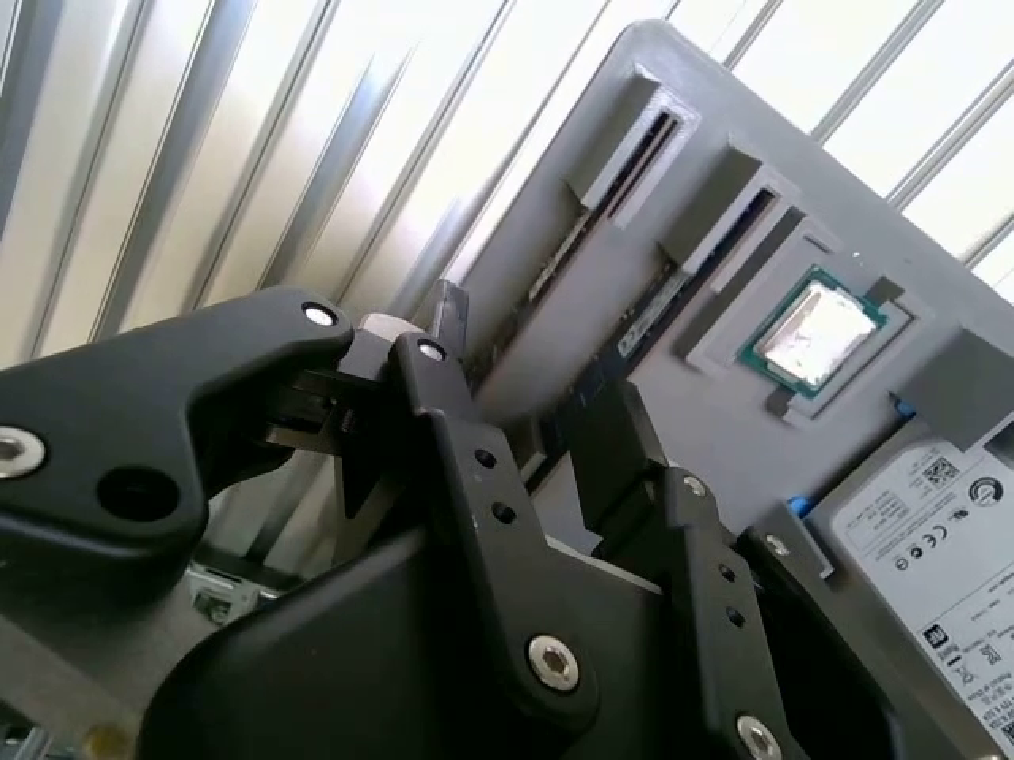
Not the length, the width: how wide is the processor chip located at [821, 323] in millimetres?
About 36 mm.

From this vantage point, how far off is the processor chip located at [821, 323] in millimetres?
About 203 mm.

